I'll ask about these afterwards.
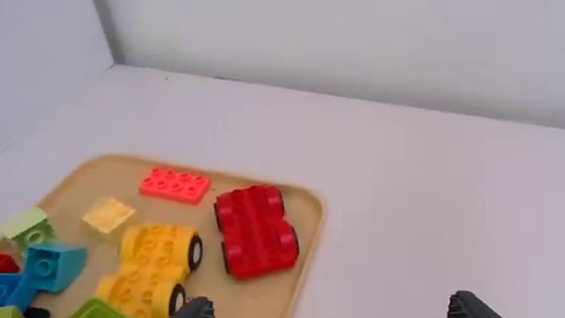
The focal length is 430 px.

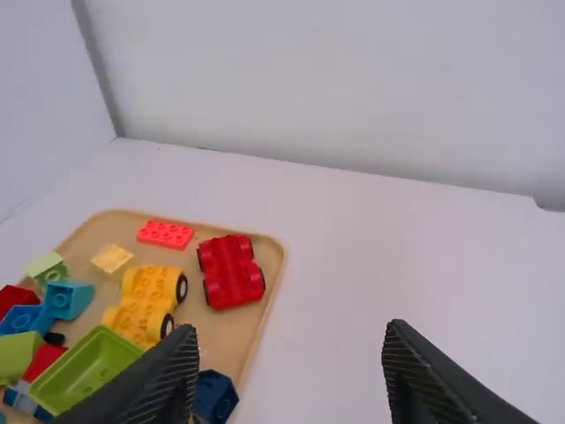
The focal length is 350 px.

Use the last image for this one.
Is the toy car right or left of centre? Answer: left
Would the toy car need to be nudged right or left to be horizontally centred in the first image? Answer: right
